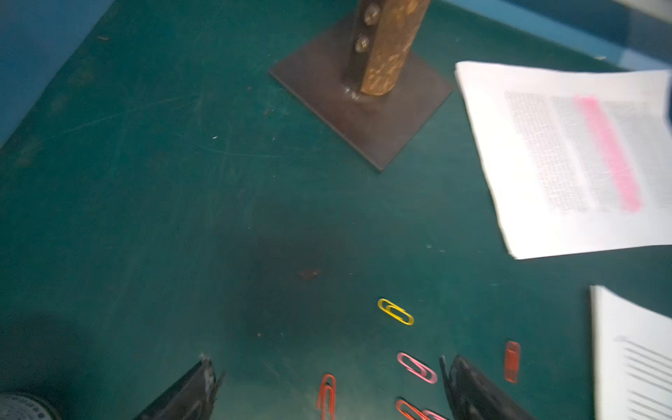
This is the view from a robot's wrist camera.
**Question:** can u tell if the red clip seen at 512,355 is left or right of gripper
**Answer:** Hmm, right.

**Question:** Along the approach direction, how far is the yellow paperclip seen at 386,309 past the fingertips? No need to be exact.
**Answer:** The yellow paperclip seen at 386,309: 70mm.

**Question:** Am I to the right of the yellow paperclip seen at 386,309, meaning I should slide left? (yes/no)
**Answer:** no

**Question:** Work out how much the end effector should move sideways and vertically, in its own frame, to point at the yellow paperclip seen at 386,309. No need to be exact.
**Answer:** Move 41mm right and 44mm down.

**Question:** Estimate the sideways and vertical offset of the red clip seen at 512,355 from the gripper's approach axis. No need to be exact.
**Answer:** Go 141mm right and 76mm down.

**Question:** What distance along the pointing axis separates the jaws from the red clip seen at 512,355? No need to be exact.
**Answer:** Estimated 59mm.

